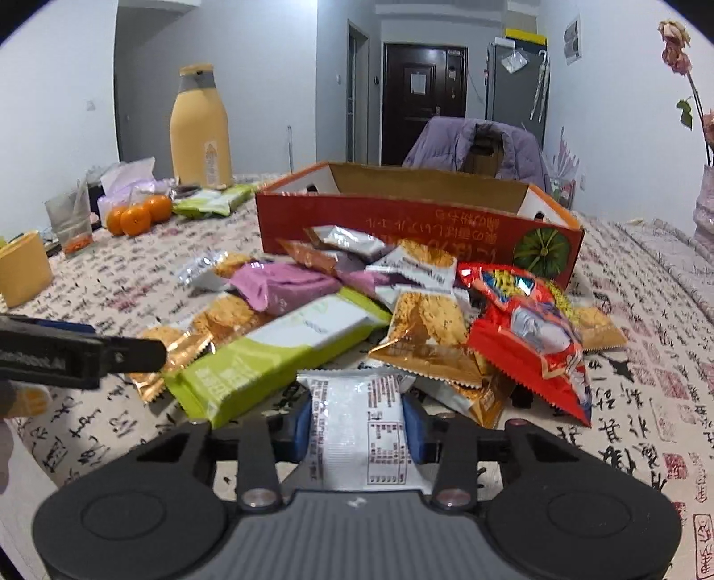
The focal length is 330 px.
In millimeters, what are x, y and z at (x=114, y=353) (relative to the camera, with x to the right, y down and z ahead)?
(-115, 14, 126)

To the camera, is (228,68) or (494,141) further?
(228,68)

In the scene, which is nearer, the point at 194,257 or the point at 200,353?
the point at 200,353

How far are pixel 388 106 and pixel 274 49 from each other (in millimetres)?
2360

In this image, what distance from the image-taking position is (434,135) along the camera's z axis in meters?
1.125

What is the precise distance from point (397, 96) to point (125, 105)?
370.1cm

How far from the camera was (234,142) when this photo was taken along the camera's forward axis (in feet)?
8.897

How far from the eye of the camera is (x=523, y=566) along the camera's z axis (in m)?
0.036

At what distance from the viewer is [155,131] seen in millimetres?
2782

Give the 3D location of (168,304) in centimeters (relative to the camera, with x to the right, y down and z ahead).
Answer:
(-17.1, -1.6, 26.6)

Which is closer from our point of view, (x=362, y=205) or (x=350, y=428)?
(x=350, y=428)

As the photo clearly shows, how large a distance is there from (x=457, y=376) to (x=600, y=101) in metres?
1.974

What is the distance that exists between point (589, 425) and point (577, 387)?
26mm

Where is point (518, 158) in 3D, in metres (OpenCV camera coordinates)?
(0.601, -0.616, 1.034)

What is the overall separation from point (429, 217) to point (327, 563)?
0.930 ft

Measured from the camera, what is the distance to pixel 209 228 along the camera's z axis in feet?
1.432

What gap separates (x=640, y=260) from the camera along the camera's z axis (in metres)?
0.400

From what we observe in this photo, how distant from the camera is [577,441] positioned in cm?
15.1

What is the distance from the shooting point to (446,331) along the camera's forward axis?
0.176 m

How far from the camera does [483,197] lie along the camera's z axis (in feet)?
1.506

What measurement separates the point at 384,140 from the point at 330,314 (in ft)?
16.135

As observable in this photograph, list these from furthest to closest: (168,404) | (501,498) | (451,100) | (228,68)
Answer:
(451,100) > (228,68) > (168,404) > (501,498)

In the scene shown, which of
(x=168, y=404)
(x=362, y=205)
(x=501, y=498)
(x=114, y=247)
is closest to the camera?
(x=501, y=498)
